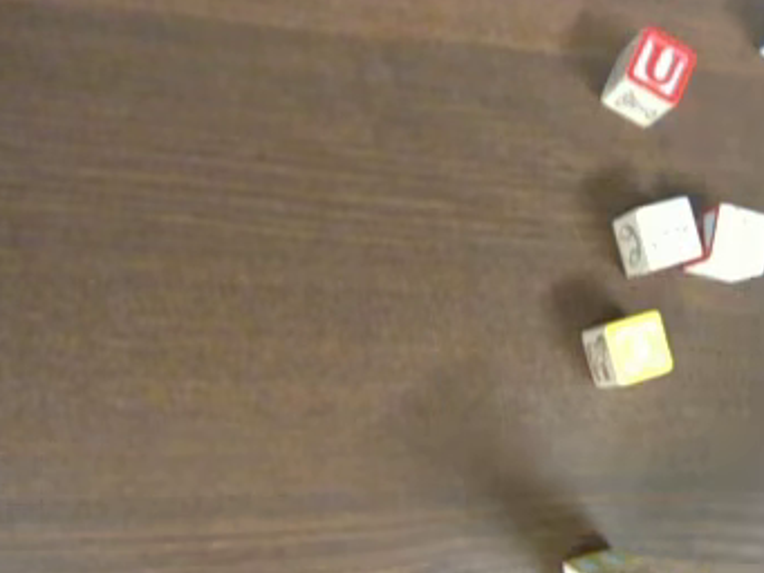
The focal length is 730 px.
The width across the pale block located at x=659, y=240 works out to 3.8 centimetres.
From the image, the width of the yellow cube is estimated at 3.8 centimetres.
From where the picture was taken, the pale block located at x=659, y=240 is about 36.2 centimetres away.
From where the picture was taken, the yellow cube is about 35.7 centimetres away.
